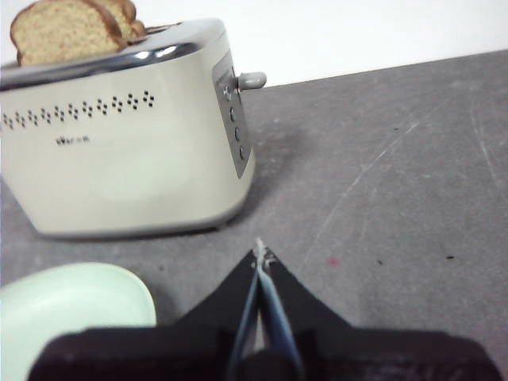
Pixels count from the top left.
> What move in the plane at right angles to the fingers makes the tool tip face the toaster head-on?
4.6in to the left, 0.2in up.
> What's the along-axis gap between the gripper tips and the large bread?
Roughly 9.1in.
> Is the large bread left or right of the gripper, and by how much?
6.9in to the left.
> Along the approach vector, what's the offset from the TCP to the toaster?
Roughly 7.1in.
